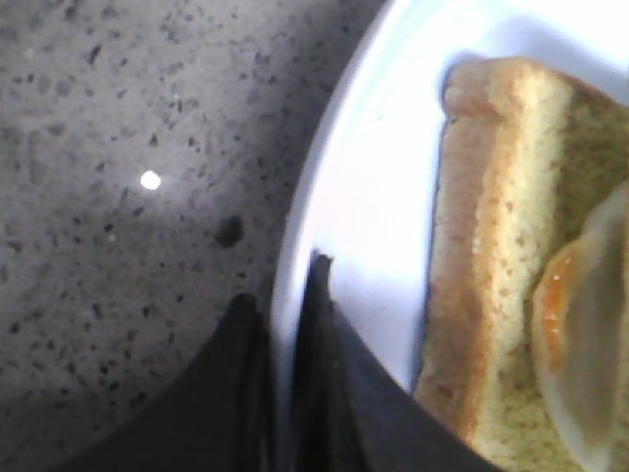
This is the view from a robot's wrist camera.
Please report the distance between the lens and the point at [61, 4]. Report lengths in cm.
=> Maybe 11.7 cm.
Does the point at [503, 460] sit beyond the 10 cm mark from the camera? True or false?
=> True
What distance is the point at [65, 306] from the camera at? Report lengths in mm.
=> It's 123 mm away.
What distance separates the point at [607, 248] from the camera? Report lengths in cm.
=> About 14.8 cm from the camera.
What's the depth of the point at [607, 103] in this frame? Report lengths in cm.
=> The camera is 15.4 cm from the point at [607, 103].
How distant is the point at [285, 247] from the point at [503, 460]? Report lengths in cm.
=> I'd say 8.2 cm.
